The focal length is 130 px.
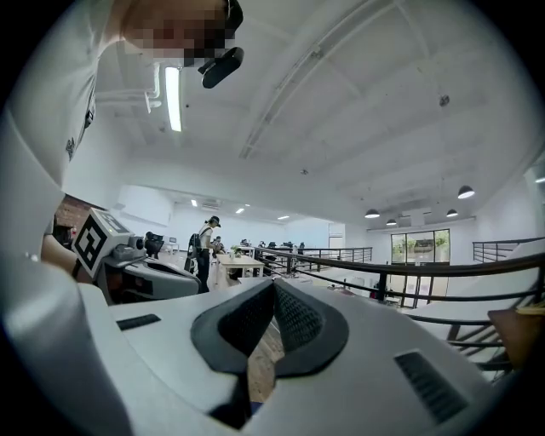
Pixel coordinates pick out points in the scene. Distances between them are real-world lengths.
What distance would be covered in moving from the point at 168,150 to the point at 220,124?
1.598 m

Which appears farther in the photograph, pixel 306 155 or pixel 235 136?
pixel 306 155

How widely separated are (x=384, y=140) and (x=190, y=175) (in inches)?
190.98

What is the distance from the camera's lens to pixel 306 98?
1780 mm

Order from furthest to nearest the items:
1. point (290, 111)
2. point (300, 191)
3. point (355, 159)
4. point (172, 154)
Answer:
1. point (300, 191)
2. point (355, 159)
3. point (172, 154)
4. point (290, 111)

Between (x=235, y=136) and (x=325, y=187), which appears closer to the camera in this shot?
(x=235, y=136)

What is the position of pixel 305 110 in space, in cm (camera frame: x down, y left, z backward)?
(-205.4, -61.0, -203.3)

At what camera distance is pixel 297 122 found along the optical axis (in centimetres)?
233.9

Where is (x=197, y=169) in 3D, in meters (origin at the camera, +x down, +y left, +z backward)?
(-1.196, 1.926, -2.855)

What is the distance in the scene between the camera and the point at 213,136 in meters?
2.601

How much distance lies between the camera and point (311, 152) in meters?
3.244

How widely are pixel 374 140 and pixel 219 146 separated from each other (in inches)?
153.26

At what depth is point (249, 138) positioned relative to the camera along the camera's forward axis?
2632 millimetres

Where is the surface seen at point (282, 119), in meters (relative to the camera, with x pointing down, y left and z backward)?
(-2.020, -0.180, -2.308)

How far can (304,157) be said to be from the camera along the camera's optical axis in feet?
11.456

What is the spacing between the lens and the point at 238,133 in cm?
255.0

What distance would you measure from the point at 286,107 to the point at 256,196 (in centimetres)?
225.2

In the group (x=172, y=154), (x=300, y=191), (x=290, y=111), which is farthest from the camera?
(x=300, y=191)

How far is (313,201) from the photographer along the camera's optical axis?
4435 millimetres

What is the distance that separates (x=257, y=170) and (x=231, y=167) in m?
0.759

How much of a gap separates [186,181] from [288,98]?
9.188ft

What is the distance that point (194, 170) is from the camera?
2.824 metres

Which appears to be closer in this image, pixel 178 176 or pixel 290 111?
pixel 290 111
